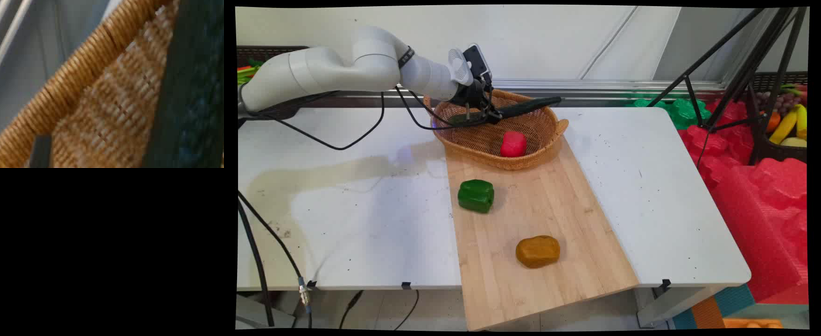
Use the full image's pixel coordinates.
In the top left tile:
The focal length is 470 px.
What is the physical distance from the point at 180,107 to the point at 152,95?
0.052m

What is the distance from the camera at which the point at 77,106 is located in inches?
10.47

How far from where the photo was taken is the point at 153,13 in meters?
0.267

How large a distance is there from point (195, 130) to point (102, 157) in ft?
0.253

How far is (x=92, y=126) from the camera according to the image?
0.274m

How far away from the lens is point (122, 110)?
27.5 centimetres

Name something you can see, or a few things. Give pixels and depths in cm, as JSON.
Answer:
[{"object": "cucumber", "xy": [206, 75], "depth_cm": 22.2}]

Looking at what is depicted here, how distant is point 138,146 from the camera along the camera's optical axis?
0.915 ft

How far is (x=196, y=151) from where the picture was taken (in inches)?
8.53

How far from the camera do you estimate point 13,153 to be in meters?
0.251

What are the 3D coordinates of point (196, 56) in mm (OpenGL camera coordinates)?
(40, 13, -226)

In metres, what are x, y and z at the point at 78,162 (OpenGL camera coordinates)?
(-0.020, -0.046, -0.275)

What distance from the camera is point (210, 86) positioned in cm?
22.1

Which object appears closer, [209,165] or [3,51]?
[209,165]

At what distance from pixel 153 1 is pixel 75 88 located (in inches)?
2.53

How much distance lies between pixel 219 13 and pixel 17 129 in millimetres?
118

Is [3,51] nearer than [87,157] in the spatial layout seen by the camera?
No

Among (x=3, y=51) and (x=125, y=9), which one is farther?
(x=3, y=51)
